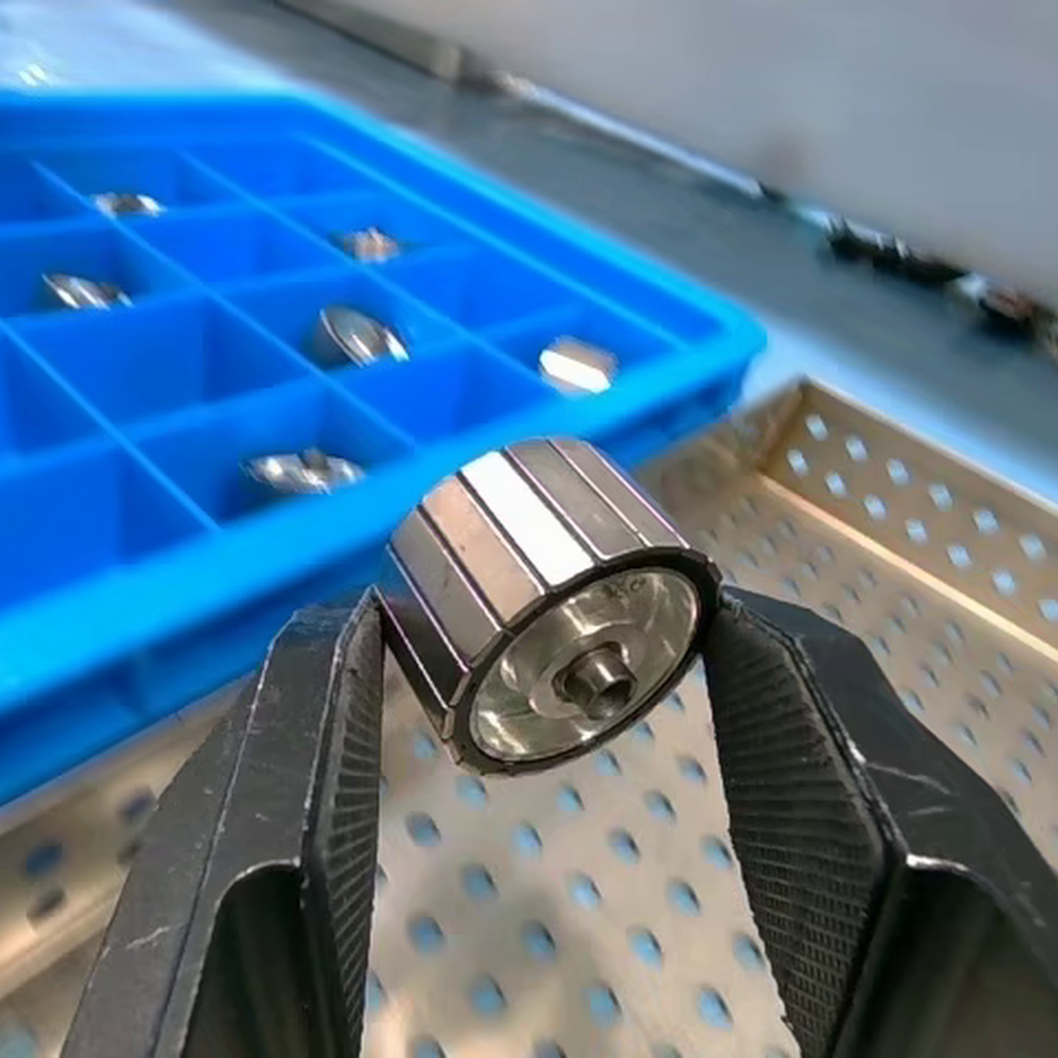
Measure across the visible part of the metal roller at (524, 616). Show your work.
True size ≈ 3.2 cm
Endpoints: (427, 714), (642, 498)
Apparent size = √((642 − 427)² + (714 − 498)²) = 305 px
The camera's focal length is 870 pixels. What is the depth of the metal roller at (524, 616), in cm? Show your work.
Depth = focal length × true size / apparent size = 870 × 3.2 / 305 = 9.1 cm
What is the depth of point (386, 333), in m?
0.256
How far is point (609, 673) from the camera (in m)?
0.092
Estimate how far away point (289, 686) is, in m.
0.076
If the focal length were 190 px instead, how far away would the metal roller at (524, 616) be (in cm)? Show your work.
Depth = focal length × true size / apparent size = 190 × 3.2 / 305 = 2.0 cm
